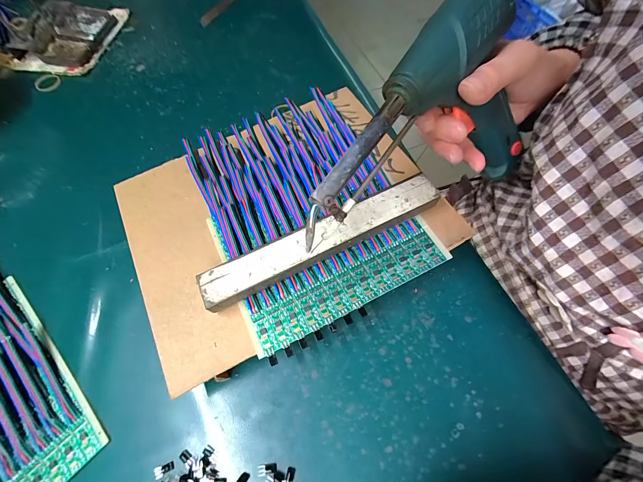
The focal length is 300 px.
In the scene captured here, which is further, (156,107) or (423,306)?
(156,107)

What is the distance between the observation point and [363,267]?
23.5 cm

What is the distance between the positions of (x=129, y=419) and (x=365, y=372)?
188mm

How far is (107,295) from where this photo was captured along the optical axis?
276mm

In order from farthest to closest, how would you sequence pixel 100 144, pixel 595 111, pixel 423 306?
pixel 100 144, pixel 423 306, pixel 595 111

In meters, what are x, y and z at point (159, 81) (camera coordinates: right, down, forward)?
(-0.221, -0.219, 0.406)

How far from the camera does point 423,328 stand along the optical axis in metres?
0.246

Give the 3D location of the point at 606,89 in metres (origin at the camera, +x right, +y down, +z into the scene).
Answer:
(0.171, -0.090, 0.178)

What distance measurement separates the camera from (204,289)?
214 mm

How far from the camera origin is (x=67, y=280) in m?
0.285

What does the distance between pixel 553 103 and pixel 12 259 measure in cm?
50.8

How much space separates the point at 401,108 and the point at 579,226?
0.459 ft

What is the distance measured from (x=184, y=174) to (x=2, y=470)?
0.862 feet

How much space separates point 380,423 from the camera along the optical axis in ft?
0.719

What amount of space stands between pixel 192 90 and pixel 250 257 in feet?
0.970

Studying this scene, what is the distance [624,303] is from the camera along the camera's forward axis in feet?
0.579

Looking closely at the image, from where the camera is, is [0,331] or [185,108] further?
[185,108]

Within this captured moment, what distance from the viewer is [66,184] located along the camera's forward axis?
339 millimetres

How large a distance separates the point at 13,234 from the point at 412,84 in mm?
409

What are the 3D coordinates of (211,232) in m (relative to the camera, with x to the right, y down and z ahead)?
(-0.095, -0.007, 0.256)

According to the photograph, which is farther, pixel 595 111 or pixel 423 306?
pixel 423 306

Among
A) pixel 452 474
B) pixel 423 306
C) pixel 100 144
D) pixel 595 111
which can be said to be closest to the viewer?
pixel 595 111

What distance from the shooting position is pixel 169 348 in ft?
0.717
